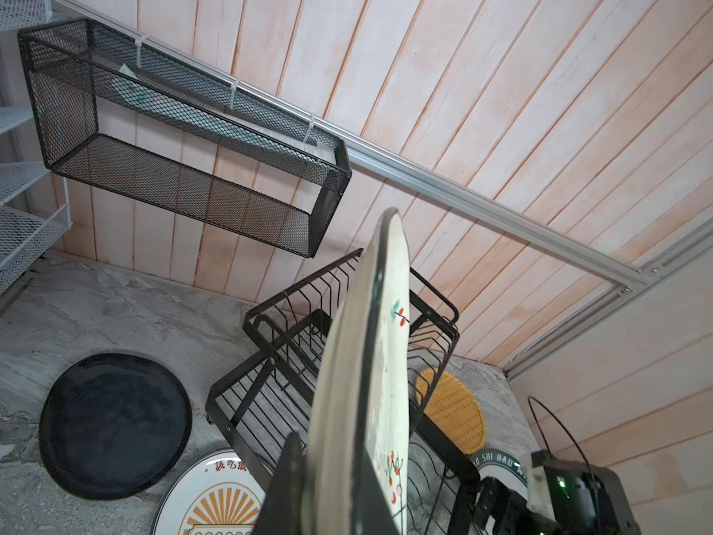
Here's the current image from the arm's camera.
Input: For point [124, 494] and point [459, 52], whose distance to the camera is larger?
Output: point [459, 52]
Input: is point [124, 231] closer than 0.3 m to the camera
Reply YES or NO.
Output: NO
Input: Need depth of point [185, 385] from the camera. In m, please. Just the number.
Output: 0.462
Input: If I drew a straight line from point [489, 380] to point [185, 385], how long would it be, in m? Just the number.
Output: 0.764
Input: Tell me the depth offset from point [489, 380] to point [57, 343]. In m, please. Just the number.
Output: -0.451
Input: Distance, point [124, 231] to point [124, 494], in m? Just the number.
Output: 0.408
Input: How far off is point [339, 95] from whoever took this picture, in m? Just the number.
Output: 0.452
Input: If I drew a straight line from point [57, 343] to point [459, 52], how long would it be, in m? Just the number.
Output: 0.719
